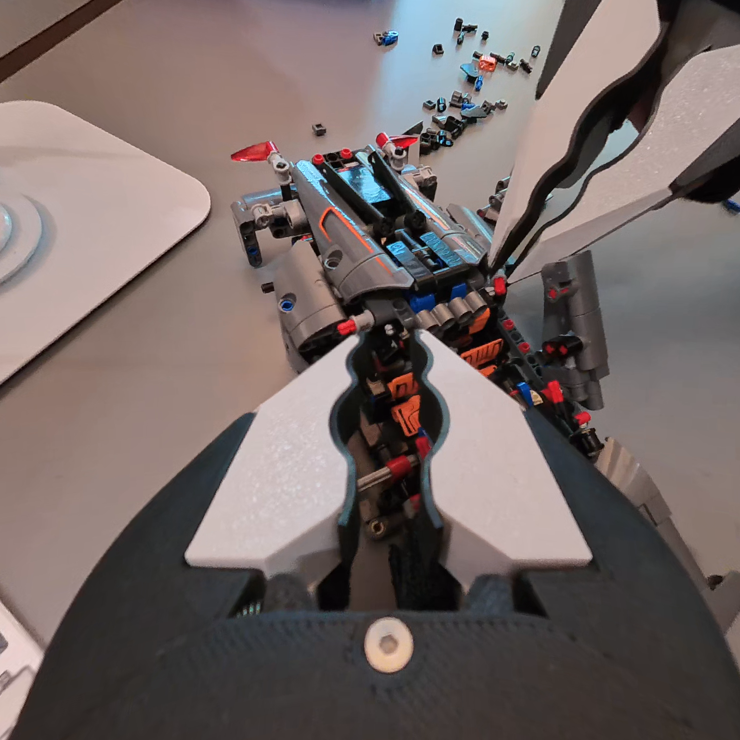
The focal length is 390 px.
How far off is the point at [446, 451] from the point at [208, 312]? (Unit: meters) That's roughly 0.172 meters.
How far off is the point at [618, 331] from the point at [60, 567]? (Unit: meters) That's roughly 0.295 meters.
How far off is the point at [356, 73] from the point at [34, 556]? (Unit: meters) That's roughly 0.390 meters.
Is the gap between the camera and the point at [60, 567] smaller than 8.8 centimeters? no
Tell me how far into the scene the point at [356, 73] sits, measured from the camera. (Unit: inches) It's 13.3 inches away.
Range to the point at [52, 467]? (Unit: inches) Roughly 6.7 inches from the viewpoint.
